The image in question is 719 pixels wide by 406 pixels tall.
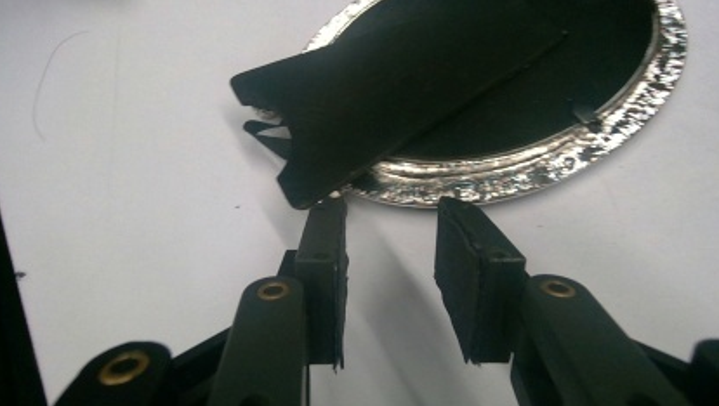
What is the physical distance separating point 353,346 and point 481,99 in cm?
10.1

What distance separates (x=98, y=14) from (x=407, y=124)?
187mm

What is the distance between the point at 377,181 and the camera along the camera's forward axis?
0.137 metres

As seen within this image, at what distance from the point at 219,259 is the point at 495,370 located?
0.097 m

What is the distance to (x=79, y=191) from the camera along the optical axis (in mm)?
152

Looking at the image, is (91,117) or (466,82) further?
(91,117)

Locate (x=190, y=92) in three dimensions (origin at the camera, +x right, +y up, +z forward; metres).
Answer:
(-0.077, 0.050, 0.171)

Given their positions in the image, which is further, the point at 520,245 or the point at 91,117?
the point at 91,117

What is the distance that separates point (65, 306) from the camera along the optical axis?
0.130m

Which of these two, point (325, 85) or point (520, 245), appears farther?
point (325, 85)

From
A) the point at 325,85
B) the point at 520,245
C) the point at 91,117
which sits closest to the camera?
the point at 520,245

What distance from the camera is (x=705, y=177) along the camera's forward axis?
133 mm

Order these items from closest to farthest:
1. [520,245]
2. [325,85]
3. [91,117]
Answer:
[520,245]
[325,85]
[91,117]

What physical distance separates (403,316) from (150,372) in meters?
0.082

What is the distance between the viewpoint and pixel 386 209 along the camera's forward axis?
0.137m

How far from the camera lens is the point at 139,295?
0.425 ft

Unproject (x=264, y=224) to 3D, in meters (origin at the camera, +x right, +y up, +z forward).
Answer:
(-0.035, -0.008, 0.138)

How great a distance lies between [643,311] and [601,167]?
52 mm

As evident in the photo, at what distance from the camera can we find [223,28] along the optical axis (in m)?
0.190

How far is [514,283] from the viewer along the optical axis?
0.226 ft

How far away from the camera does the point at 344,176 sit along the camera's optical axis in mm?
129

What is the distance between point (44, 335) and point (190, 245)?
55 millimetres

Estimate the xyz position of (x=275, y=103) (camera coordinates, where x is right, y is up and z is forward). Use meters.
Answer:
(-0.032, 0.038, 0.144)
